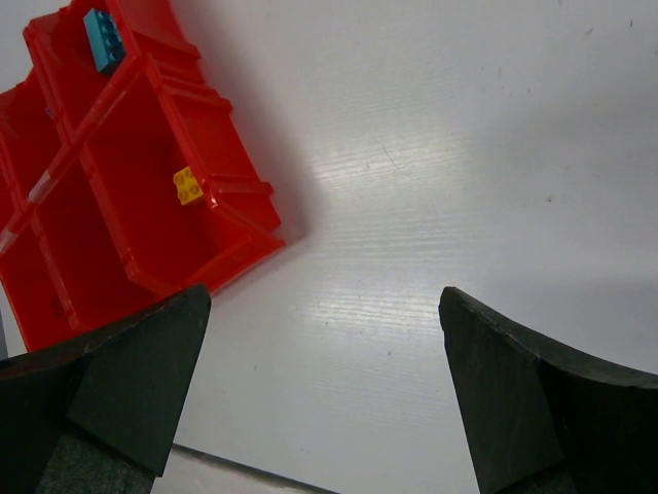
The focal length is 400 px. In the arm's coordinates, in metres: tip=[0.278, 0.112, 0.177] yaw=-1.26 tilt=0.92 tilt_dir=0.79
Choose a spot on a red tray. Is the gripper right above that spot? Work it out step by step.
Red tray: pixel (99, 237)
Going straight down, the gripper lands at: (449, 252)
Offset right in the picture ~ -0.388 m
Offset up in the picture ~ -0.002 m
Picture right, in the arm's axes = (cos(yaw), sin(yaw)) = (cos(-1.26), sin(-1.26)) = (0.306, -0.952)
Picture up, in the arm's axes = (-sin(yaw), cos(yaw)) = (0.952, 0.306)
Move = offset right * picture right + offset up * picture up = -0.388 * (0.306, -0.952) + (-0.002) * (0.952, 0.306) = (-0.121, 0.369) m
New position = tip + move = (0.278, 0.112) + (-0.121, 0.369) = (0.157, 0.481) m
Distance to move = sqrt((-0.121)**2 + 0.369**2) = 0.388 m
Lined up (within 0.02 m)? 0.388 >= 0.02, so no
